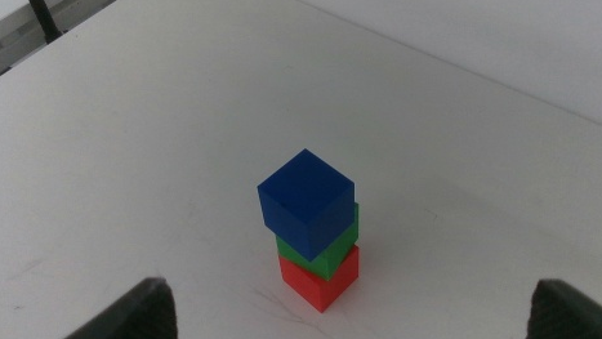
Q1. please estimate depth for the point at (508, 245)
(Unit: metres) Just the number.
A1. 0.546

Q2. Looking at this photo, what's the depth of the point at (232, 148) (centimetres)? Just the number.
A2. 63.8

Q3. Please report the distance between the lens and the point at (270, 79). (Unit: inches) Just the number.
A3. 27.9

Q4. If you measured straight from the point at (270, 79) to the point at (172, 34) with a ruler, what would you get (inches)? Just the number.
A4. 6.4

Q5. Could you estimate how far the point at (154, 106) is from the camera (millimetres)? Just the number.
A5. 684

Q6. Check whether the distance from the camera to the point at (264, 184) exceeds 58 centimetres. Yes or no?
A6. No.

